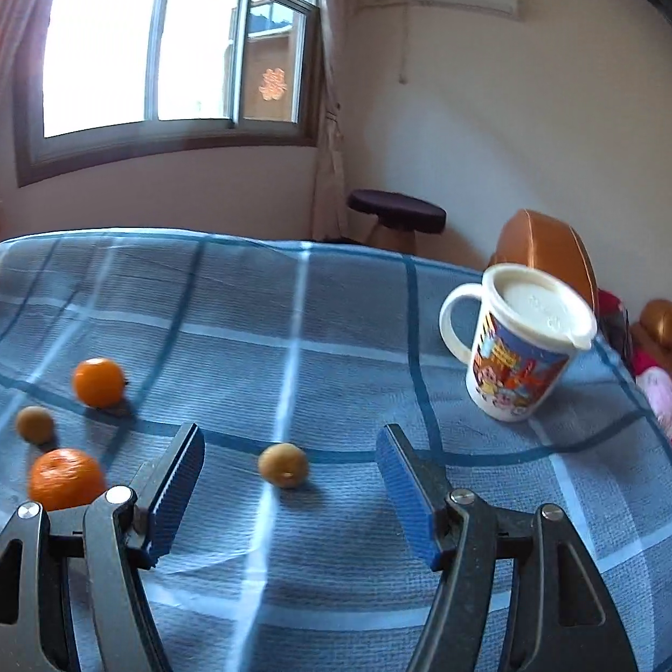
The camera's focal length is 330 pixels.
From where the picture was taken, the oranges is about 12.5 cm away.
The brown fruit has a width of 2.7 cm.
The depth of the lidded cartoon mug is 17.8 cm.
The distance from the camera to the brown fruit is 16.6 cm.
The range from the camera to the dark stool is 167.3 cm.
